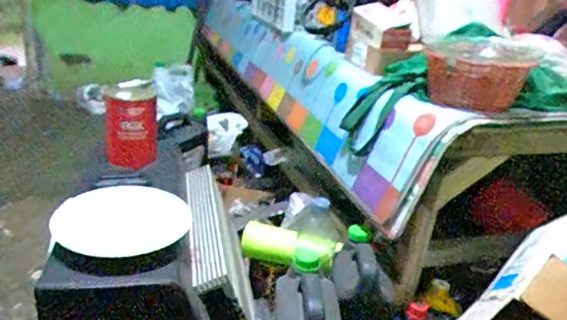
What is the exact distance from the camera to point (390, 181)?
848 millimetres

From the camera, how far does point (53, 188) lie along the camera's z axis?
93.3 cm

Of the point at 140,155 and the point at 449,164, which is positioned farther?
the point at 140,155

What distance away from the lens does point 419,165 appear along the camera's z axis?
81.6 centimetres

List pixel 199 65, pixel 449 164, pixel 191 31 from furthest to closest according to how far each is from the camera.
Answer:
pixel 199 65
pixel 191 31
pixel 449 164

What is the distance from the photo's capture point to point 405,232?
0.857 m

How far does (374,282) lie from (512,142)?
359 millimetres

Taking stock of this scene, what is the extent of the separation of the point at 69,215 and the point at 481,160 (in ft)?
2.392

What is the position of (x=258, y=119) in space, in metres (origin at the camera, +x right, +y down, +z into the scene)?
(-0.094, -0.151, 1.756)

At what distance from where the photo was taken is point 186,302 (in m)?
0.731

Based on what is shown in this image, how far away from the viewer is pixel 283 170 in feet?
4.780

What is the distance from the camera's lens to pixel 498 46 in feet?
2.937

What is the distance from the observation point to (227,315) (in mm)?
751

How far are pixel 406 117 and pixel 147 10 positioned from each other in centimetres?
103.9

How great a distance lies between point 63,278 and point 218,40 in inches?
55.90

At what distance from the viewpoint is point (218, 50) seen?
1937 mm

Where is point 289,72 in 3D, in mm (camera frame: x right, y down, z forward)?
(16, -240, 1278)

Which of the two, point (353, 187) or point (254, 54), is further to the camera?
point (254, 54)

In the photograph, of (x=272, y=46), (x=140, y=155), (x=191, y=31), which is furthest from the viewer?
(x=191, y=31)

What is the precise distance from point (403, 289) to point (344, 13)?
0.698m

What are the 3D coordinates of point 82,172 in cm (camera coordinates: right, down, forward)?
(-38.5, 2.4, 89.4)

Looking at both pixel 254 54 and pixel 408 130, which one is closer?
pixel 408 130

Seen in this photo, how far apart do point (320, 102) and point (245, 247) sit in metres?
0.389
